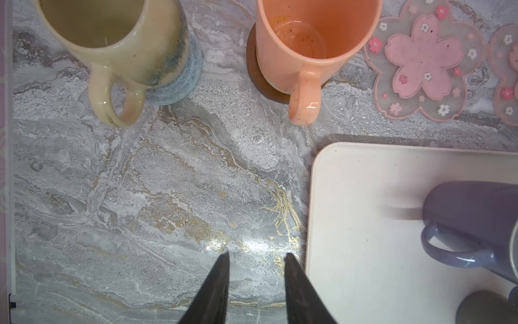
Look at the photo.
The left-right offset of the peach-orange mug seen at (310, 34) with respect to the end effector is 6.6 centimeters right.
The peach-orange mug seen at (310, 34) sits 21.5 centimeters from the camera.
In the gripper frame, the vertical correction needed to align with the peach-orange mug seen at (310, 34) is 11.4 centimeters up.
